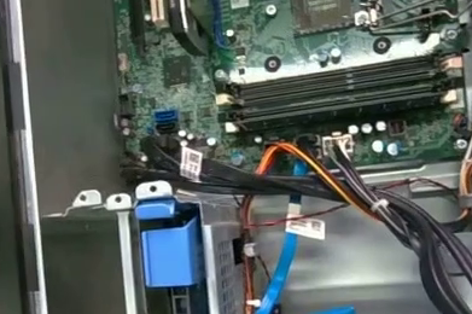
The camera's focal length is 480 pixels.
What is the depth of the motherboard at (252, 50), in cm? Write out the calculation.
Physical size ≈ 24.7 cm
Opposite edges: (117, 50), (461, 50)
Size in the image = 461 - 117 = 344 px
Depth = focal length * physical size / size in the image = 480 * 24.7 / 344 = 34.5 cm
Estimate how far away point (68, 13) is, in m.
0.30
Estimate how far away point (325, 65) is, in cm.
33.6
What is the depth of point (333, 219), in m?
0.35
